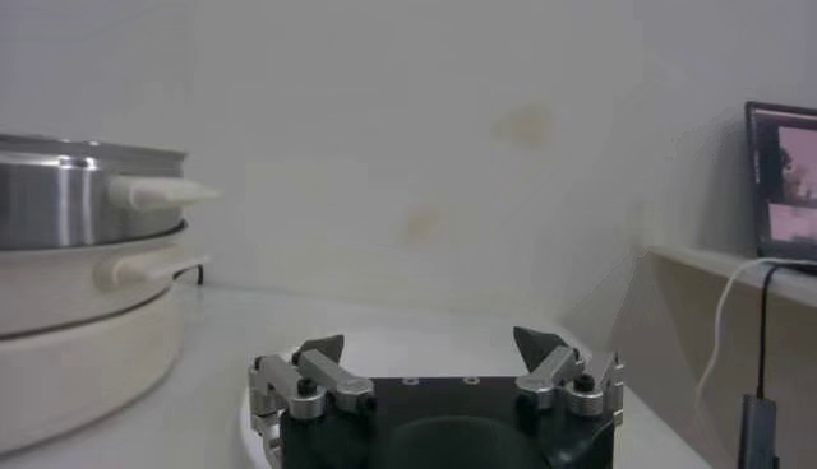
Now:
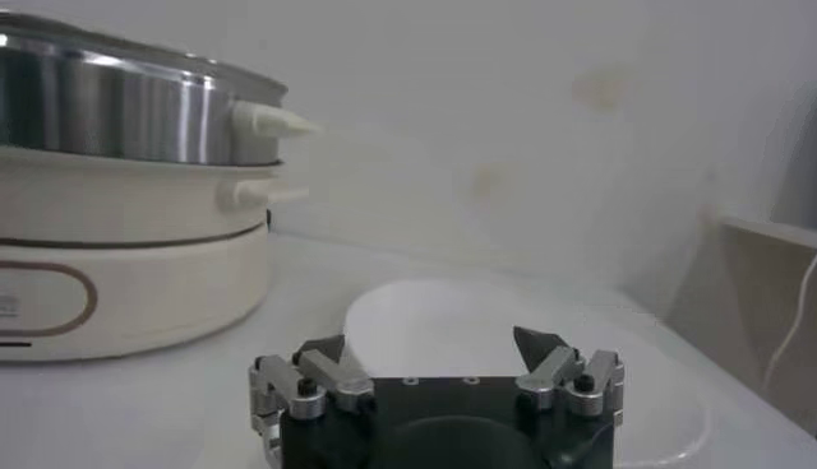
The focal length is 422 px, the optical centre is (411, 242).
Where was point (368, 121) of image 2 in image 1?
[300, 168]
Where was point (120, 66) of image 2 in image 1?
out of view
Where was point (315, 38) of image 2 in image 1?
[244, 89]
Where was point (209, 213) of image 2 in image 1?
[89, 294]
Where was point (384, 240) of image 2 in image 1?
[323, 285]
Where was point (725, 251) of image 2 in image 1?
[656, 279]
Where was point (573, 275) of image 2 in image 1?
[513, 311]
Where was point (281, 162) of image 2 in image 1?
[185, 226]
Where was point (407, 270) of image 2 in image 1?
[342, 318]
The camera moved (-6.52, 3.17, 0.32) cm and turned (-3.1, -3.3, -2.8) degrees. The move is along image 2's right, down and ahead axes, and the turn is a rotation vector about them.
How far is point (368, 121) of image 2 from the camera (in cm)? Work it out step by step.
Same point in image 1: (300, 168)
Lens distortion: small
With the camera's turn undone = (300, 168) rotated by (3.1, 3.3, 2.8) degrees = (329, 141)
Shift in x = 329 - 368 = -39 px
Pixels from centre = 329 - 411 = -82 px
Depth = (focal length * move right - pixels from centre * move ahead) / shift = (422 * (-6.52) - (-82) * 0.32) / (-39) = (-2751.44 - (-26.24)) / (-39) = -2725.2 / (-39) = 69.9 cm
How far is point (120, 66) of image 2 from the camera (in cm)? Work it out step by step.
Same point in image 1: out of view, so can't triangulate
Estimated depth ≈ 25.4 cm
